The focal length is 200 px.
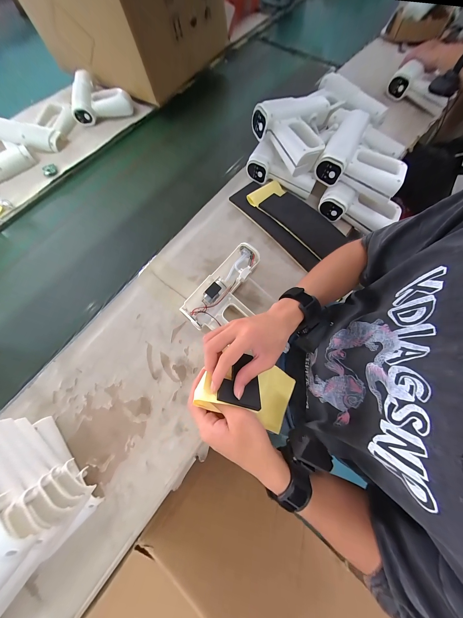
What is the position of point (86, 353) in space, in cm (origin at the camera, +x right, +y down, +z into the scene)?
(-30.2, 9.3, 42.5)

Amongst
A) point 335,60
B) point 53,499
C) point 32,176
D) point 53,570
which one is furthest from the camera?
point 335,60

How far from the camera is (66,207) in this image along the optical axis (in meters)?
0.57

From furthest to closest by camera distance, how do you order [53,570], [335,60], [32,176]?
1. [335,60]
2. [32,176]
3. [53,570]

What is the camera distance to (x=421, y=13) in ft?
2.33

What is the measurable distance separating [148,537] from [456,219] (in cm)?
62.9

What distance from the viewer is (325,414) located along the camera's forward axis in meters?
0.38

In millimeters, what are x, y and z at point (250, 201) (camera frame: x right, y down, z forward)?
(49, -272, 518)

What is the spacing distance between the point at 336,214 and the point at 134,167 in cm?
59.7

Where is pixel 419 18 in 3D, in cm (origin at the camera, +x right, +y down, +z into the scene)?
(66.1, -102.3, 71.9)

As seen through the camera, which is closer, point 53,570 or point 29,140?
point 53,570

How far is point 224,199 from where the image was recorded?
0.54 metres

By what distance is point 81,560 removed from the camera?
12.87 inches

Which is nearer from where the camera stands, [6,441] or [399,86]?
[6,441]

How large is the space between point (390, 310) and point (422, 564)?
263 mm

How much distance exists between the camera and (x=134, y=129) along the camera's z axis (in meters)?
0.66

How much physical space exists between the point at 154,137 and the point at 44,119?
304 mm

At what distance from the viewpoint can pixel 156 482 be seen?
1.192 ft

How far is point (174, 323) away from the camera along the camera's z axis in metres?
0.45

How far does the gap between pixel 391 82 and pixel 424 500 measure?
1.04m

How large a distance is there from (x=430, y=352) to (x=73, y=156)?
37.00 inches

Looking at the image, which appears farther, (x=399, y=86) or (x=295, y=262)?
(x=399, y=86)

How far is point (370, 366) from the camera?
271 millimetres
